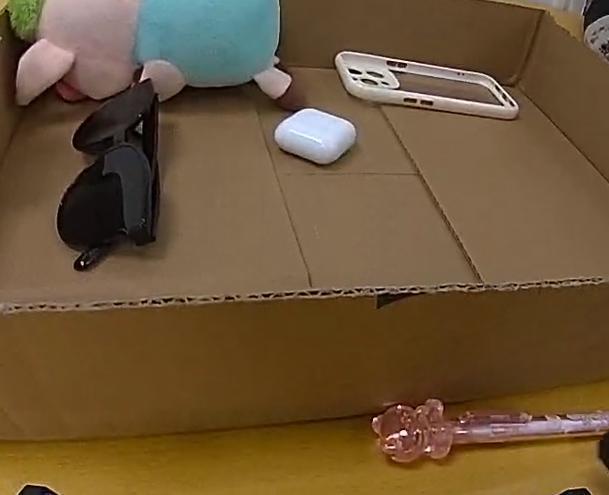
- The point at (249, 453) is how far from the camera?
- 19.9 cm
- phone case visible?
- yes
- Give a pixel on a plush pig, and its distance along the optical axis in cm. It may not be in the frame, in which case answer "None".
- (164, 23), 33.3 cm
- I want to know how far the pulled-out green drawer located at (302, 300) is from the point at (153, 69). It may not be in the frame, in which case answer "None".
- None
- At which pixel can you see the shallow cardboard box, and how far away, in cm? It may not be in the frame, in which case answer "None".
- (221, 362), 16.3 cm
